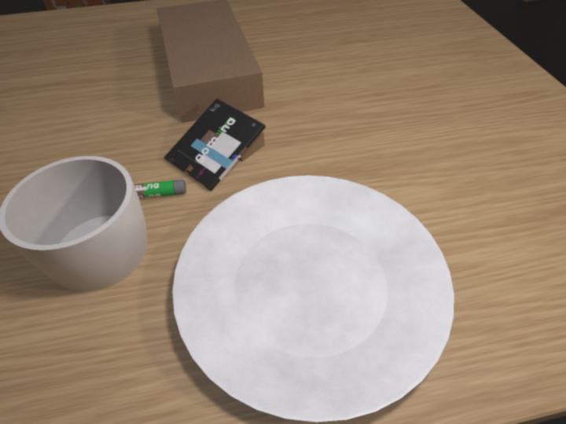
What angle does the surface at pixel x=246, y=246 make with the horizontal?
17 deg
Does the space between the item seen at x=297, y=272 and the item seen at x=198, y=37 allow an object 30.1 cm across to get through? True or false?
False
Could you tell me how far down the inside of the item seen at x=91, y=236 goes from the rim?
7.3 cm
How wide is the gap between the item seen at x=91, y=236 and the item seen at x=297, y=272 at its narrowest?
3.9 cm
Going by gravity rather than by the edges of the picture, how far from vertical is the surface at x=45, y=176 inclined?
0 deg
